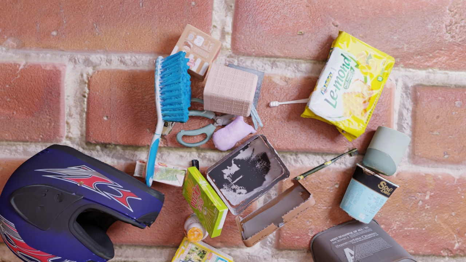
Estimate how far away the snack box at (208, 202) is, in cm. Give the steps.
Opposite edges: (186, 172), (222, 228)
Actual size across the line of sight ≈ 15.5 cm
Size in pixels = √((222 - 186)² + (228 - 172)²) = 67 px
Focal length ≈ 330 px
Distance from the camera = focal length · actual size / size in pixels = 330 · 15.5 / 67 = 76.3 cm
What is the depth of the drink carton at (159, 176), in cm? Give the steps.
Opposite edges: (135, 167), (184, 178)
Actual size across the line of sight ≈ 12.5 cm
Size in pixels = √((184 - 135)² + (178 - 167)²) = 50 px
Distance from the camera = focal length · actual size / size in pixels = 330 · 12.5 / 50 = 82.5 cm
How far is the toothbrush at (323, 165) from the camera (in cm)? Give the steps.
Opposite edges: (293, 178), (357, 150)
Actual size across the line of sight ≈ 18.2 cm
Size in pixels = √((357 - 293)² + (178 - 150)²) = 70 px
Distance from the camera = focal length · actual size / size in pixels = 330 · 18.2 / 70 = 85.8 cm
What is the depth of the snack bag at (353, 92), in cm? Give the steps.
Opposite edges: (366, 43), (330, 124)
Actual size across the line of sight ≈ 22.2 cm
Size in pixels = √((366 - 330)² + (124 - 43)²) = 89 px
Distance from the camera = focal length · actual size / size in pixels = 330 · 22.2 / 89 = 82.3 cm
